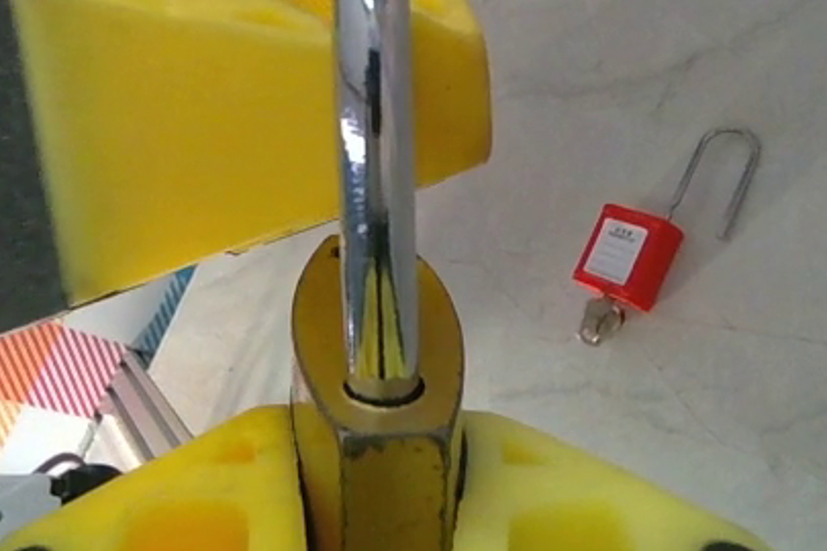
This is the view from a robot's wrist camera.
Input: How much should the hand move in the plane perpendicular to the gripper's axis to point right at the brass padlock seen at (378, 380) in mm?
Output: Adjust 0 mm to the right and 23 mm up.
